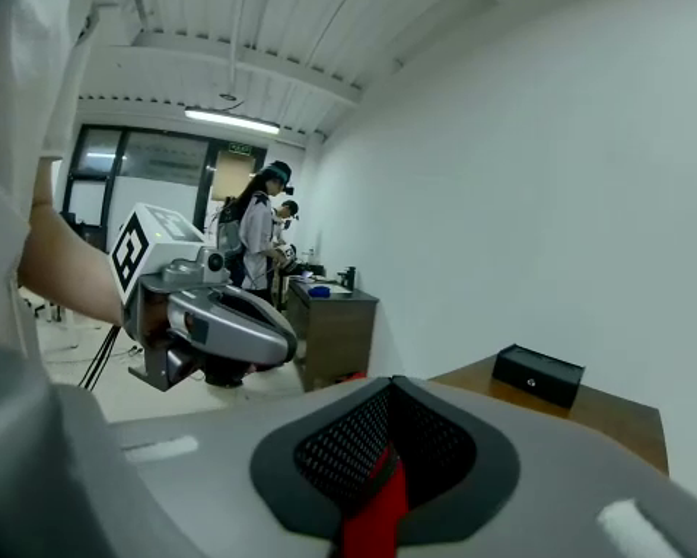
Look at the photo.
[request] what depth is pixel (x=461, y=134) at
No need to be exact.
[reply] Roughly 0.86 m from the viewpoint.
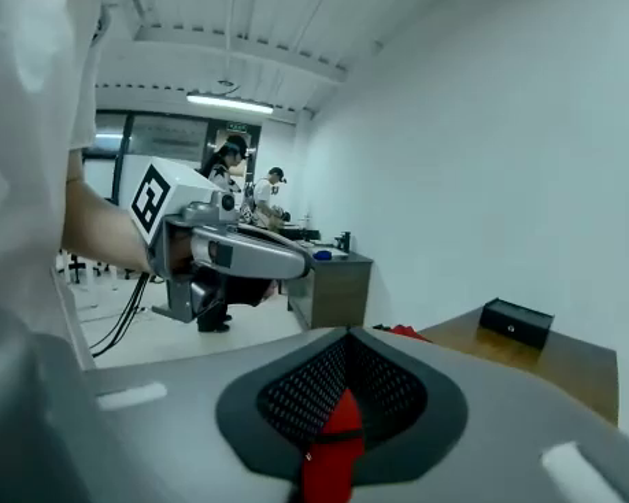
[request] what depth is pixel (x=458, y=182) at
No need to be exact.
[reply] Roughly 0.82 m from the viewpoint.
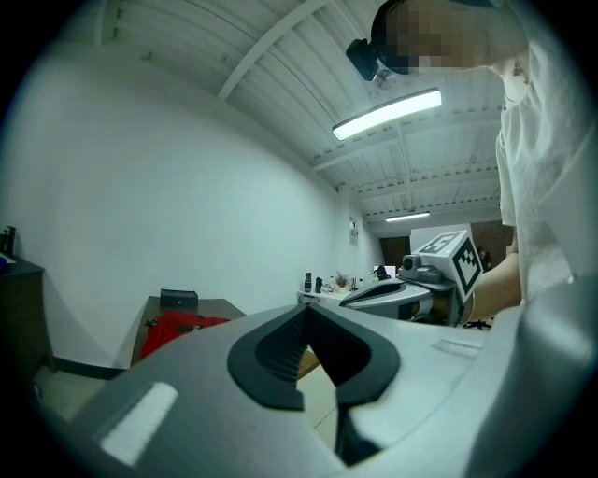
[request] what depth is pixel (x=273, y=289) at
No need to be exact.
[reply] Roughly 1.45 m from the viewpoint.
